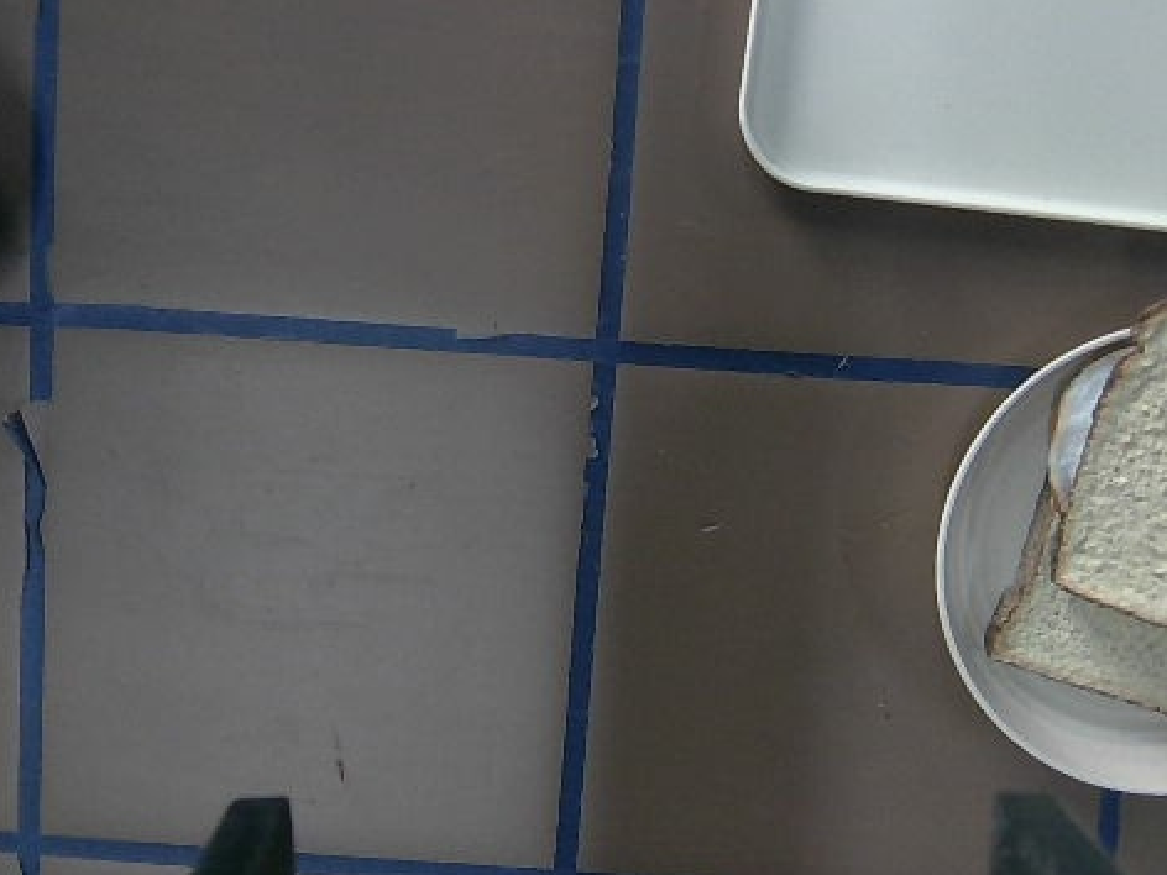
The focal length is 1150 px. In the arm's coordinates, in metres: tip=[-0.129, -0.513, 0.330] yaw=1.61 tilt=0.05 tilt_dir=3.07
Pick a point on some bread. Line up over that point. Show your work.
Bread: at (1056, 634)
Where the gripper would land: (574, 499)
Error right in the image: about 0.203 m
Error up in the image: about -0.059 m
Image right, in the arm's axes = (cos(yaw), sin(yaw)) = (cos(1.61), sin(1.61)) = (-0.039, 0.999)
Image up, in the arm's axes = (-sin(yaw), cos(yaw)) = (-0.999, -0.039)
Move = error right * image right + error up * image up = 0.203 * (-0.039, 0.999) + (-0.059) * (-0.999, -0.039) = (0.051, 0.205) m
Goal = tip + move = (-0.129, -0.513) + (0.051, 0.205) = (-0.078, -0.308) m
Distance to move = sqrt(0.051^2 + 0.205^2) = 0.211 m
Lined up before the move (within 0.02 m)? 0.211 >= 0.02, so no
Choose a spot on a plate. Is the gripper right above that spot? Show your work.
Plate: at (1116, 745)
Where the gripper would land: (574, 499)
Error right in the image: about 0.231 m
Error up in the image: about -0.109 m
Image right, in the arm's axes = (cos(yaw), sin(yaw)) = (cos(1.61), sin(1.61)) = (-0.039, 0.999)
Image up, in the arm's axes = (-sin(yaw), cos(yaw)) = (-0.999, -0.039)
Move = error right * image right + error up * image up = 0.231 * (-0.039, 0.999) + (-0.109) * (-0.999, -0.039) = (0.100, 0.235) m
Goal = tip + move = (-0.129, -0.513) + (0.100, 0.235) = (-0.029, -0.278) m
Distance to move = sqrt(0.100^2 + 0.235^2) = 0.255 m
Lined up (within 0.02 m)? 0.255 >= 0.02, so no
